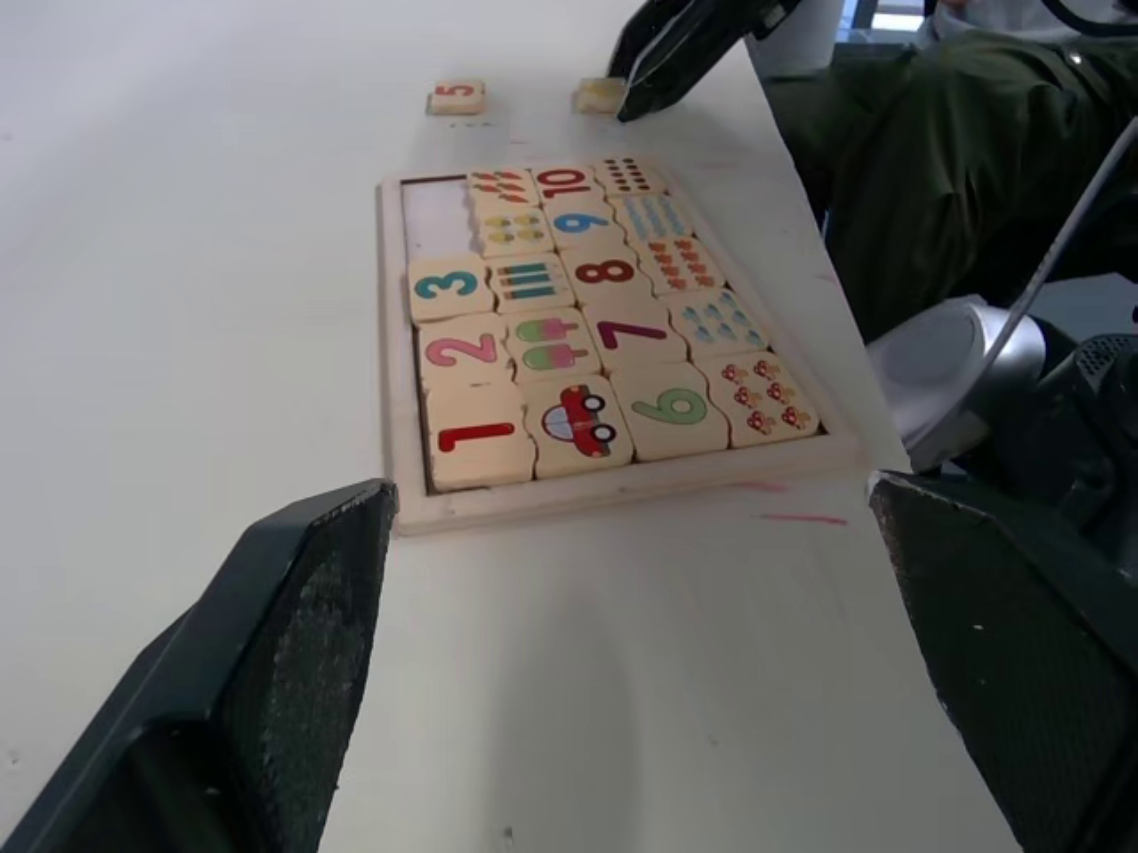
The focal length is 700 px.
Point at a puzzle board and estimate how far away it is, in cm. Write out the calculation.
Pixel: (582, 359)
Endpoints: (382, 359), (764, 303)
Apparent size = √((764 - 382)² + (359 - 303)²) = 386 px
Real size ≈ 13.2 cm
Distance from the camera = focal length · real size / apparent size = 700 · 13.2 / 386 = 23.9 cm
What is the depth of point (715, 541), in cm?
17.7
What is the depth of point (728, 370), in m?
0.217
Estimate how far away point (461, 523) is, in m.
0.178
